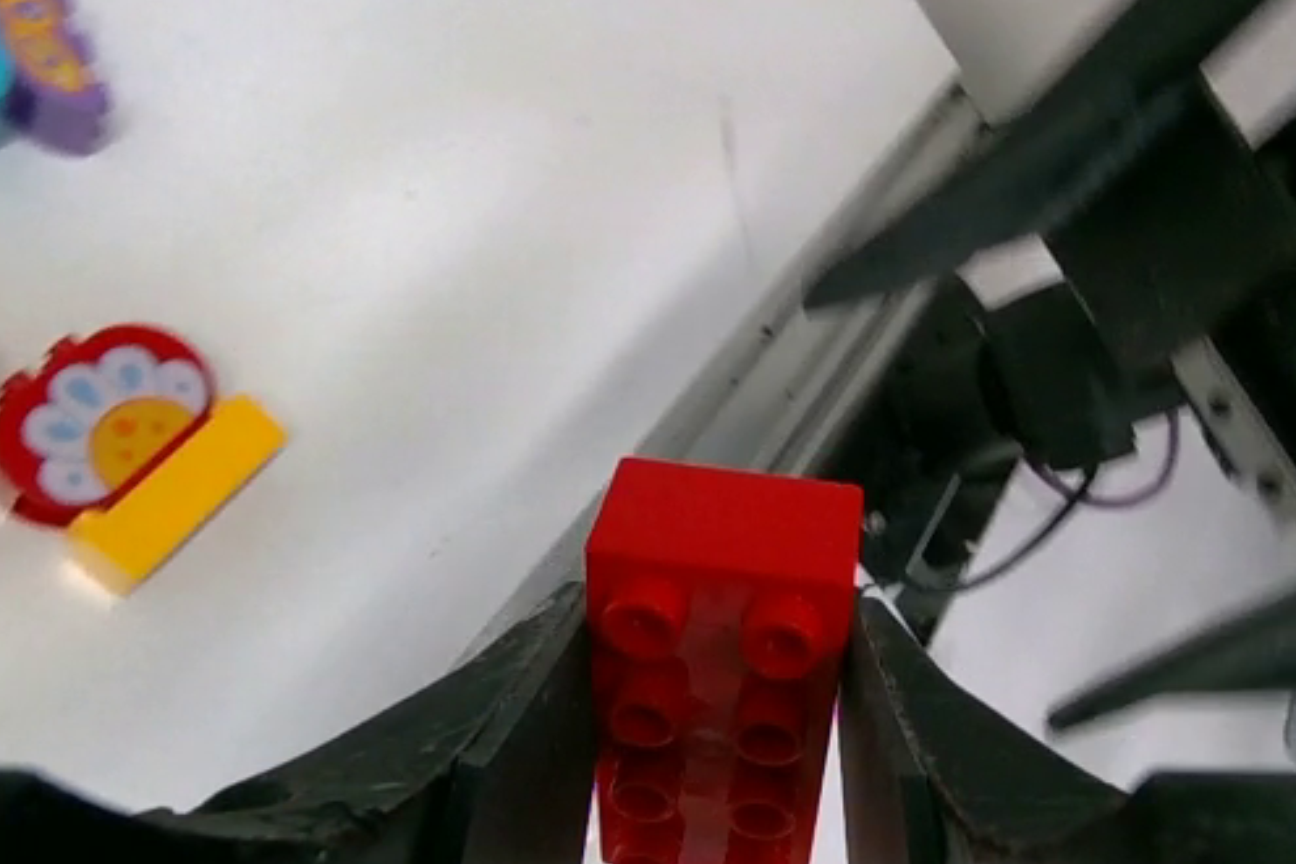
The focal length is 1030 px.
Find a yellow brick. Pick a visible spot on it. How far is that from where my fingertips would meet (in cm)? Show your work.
Where the fingertips would meet: at (717, 614), depth ≈ 14.9 cm
Yellow brick: at (126, 540), depth ≈ 28.9 cm
Forward = object depth - fingertip depth = 28.9 - 14.9 = 14.0 cm
Right of the fingertips ≈ -17.3 cm
Down from the fingertips ≈ -0.5 cm
Distance = √(forward² + right² + down²) = √(14.0² + (-17.3)² + (-0.5)²) = 22.3 cm
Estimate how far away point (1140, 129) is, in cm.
20.5
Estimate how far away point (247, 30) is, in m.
0.37
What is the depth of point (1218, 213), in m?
0.21
